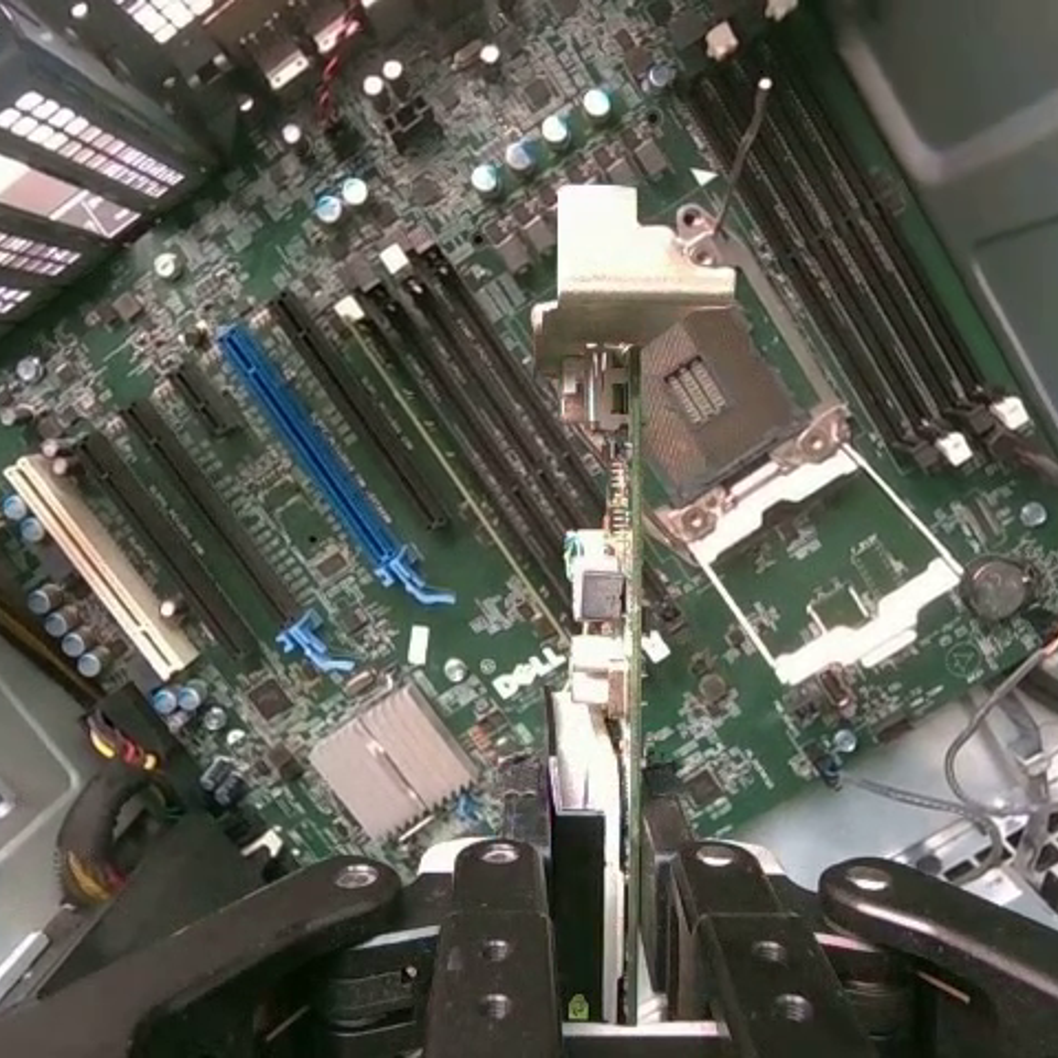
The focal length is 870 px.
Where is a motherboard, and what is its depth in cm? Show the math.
Location: (287, 474)
Edge pixels: (102, 680), (936, 233)
Span in pixels = √((936 − 102)² + (680 − 233)²) = 946 px
Actual span ≈ 32.1 cm
Distance = focal length × actual span ÷ span in pixels = 870 × 32.1 ÷ 946 = 29.5 cm
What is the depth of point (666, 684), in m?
0.306
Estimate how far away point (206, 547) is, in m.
0.297
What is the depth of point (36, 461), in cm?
28.2
